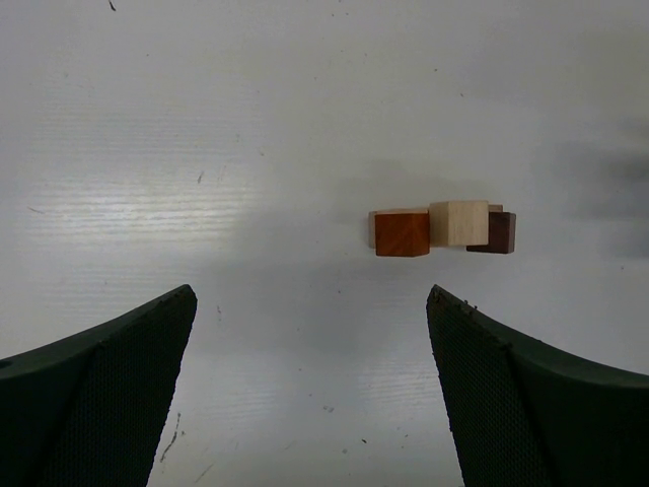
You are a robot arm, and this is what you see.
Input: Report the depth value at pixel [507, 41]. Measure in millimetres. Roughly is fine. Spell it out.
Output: three hundred forty-two millimetres
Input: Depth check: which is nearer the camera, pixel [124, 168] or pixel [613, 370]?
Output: pixel [613, 370]
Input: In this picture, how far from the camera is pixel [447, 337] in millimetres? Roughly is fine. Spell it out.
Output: one hundred twenty-four millimetres
